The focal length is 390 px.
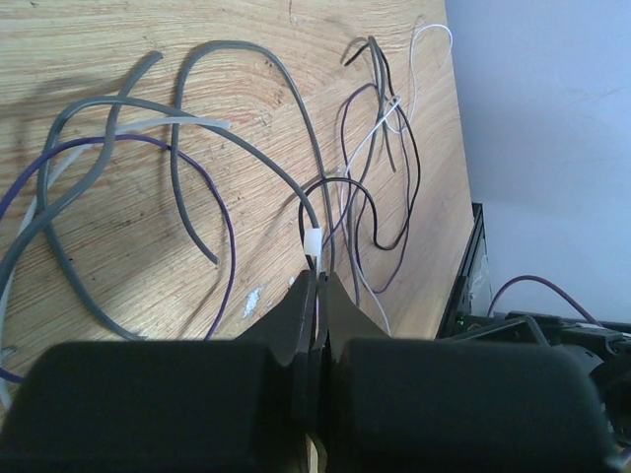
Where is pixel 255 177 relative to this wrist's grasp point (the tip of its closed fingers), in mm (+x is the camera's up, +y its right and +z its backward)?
(50, -25, -54)

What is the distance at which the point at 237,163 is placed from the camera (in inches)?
7.56

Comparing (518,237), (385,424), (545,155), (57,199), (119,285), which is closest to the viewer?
(385,424)

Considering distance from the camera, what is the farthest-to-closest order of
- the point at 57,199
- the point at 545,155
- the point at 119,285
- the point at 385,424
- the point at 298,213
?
1. the point at 545,155
2. the point at 298,213
3. the point at 119,285
4. the point at 57,199
5. the point at 385,424

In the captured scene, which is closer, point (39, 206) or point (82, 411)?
point (82, 411)

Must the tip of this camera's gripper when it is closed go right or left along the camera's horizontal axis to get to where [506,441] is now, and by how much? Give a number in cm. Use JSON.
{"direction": "right", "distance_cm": 2.1}

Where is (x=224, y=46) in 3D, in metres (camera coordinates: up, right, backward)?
(0.092, -0.044, -0.184)

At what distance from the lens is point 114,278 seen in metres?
0.139

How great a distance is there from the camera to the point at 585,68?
0.564m

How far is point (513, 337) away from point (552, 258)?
610 mm

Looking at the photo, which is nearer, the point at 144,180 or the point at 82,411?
the point at 82,411

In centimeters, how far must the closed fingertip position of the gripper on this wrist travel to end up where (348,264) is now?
14.2

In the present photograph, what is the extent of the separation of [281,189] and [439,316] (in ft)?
1.168

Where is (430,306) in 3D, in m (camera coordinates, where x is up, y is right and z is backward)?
(-0.084, 0.138, -0.466)

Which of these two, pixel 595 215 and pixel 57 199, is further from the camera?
pixel 595 215

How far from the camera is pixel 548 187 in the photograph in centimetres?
67.6

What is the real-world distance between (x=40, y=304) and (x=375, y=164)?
267 mm

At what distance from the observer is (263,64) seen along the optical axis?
0.210 m

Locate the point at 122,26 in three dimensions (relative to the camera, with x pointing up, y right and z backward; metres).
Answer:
(0.079, -0.072, -0.142)

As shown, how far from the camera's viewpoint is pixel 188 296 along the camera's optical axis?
16.6cm

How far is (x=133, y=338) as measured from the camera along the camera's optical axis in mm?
143

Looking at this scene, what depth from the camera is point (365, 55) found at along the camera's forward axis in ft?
1.048

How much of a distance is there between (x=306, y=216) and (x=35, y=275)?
0.495ft

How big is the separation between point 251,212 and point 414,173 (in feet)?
0.874

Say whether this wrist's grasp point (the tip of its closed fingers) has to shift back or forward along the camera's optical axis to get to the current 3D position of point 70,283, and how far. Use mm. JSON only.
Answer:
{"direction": "back", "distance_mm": 24}

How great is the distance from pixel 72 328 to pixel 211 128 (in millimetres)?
100

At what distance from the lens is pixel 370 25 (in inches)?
12.94
